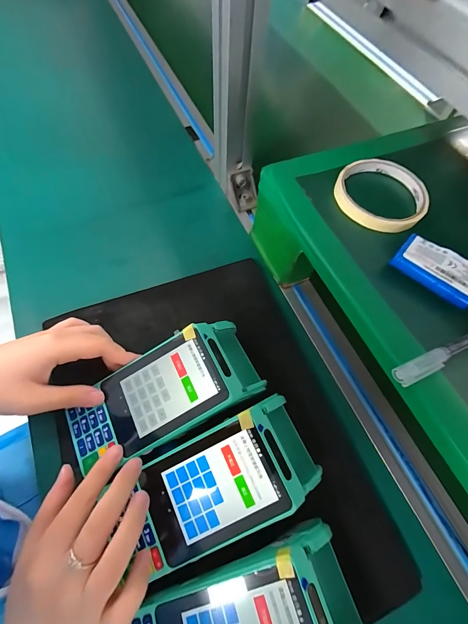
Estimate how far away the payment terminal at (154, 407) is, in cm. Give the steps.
Opposite edges: (72, 443), (244, 350)
True span ≈ 17.4 cm
Apparent span = √((244 - 72)² + (443 - 350)²) = 196 px
Focal length ≈ 290 px
Distance from the camera = focal length × true span / apparent span = 290 × 17.4 / 196 = 25.7 cm
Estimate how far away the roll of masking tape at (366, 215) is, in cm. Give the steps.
Opposite edges: (333, 195), (428, 195)
True span ≈ 9.4 cm
Apparent span = 428 - 333 = 95 px
Distance from the camera = focal length × true span / apparent span = 290 × 9.4 / 95 = 28.7 cm
